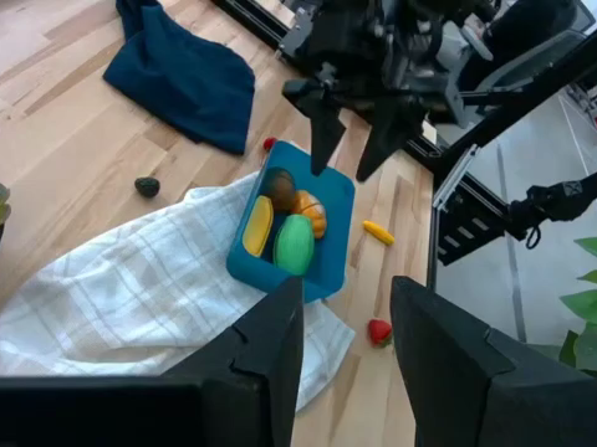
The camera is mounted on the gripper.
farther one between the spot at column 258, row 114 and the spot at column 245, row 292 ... the spot at column 258, row 114
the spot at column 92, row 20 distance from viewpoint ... 57.9 centimeters
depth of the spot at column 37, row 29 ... 52.0 centimeters
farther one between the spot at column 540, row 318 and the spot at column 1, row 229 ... the spot at column 540, row 318
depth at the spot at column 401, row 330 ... 9.4 centimeters
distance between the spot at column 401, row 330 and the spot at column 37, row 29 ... 61.6 centimeters
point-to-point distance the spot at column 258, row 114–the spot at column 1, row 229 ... 42.6 centimeters
